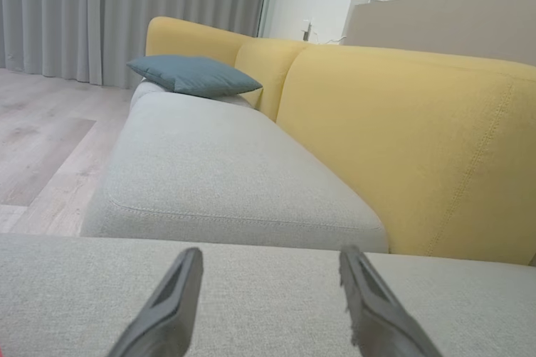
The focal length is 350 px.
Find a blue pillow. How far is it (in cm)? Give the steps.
Position in the image: (203, 77)
Endpoints: (127, 64), (261, 86)
Span in the image = √((261 - 127)² + (86 - 64)²) = 136 px
Real span ≈ 65.3 cm
Distance from the camera = focal length · real span / span in the image = 350 · 65.3 / 136 = 168.1 cm
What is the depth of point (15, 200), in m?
1.090
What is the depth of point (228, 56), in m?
2.568
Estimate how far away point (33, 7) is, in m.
2.795
